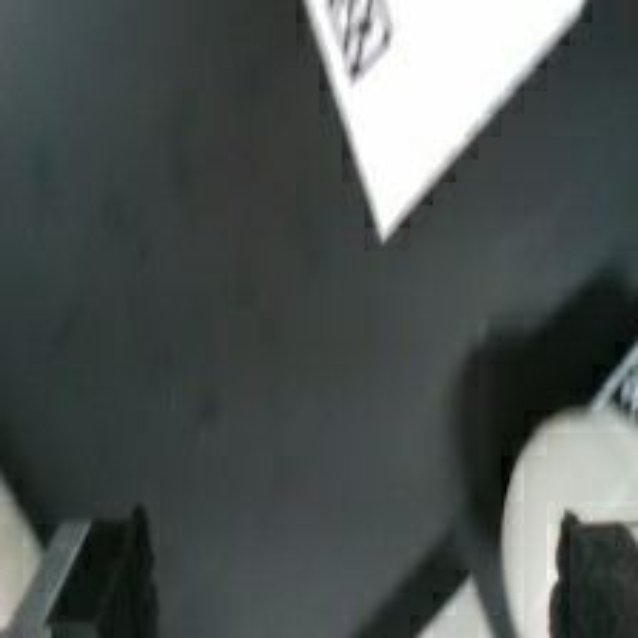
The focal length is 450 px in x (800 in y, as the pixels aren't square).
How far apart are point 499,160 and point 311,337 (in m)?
0.088

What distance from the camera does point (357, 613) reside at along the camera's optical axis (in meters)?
0.216

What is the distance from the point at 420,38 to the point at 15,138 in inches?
6.27

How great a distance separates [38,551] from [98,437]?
3.9 cm

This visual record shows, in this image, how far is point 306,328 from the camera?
7.60 inches

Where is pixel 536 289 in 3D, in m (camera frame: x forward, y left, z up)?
(0.196, -0.092, 0.006)

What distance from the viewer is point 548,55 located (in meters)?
0.181

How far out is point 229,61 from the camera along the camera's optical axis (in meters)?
0.175

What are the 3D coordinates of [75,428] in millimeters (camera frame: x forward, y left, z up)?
(194, 107, -28)

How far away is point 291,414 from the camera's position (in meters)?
0.199

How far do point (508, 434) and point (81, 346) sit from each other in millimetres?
188

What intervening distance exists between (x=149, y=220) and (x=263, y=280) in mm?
47

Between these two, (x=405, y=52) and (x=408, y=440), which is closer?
(x=405, y=52)

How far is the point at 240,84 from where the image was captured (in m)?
0.177

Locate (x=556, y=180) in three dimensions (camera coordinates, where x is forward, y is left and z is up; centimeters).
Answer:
(18.9, -9.7, 3.1)

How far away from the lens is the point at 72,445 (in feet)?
0.641

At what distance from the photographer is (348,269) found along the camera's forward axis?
0.624 ft

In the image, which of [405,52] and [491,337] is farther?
[491,337]

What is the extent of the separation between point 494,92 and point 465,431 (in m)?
0.083

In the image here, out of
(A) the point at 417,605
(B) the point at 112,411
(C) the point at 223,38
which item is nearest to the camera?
(C) the point at 223,38

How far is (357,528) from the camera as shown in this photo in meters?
0.209

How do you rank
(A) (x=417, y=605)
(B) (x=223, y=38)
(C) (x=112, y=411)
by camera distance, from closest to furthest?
1. (B) (x=223, y=38)
2. (C) (x=112, y=411)
3. (A) (x=417, y=605)

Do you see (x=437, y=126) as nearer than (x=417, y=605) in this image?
Yes
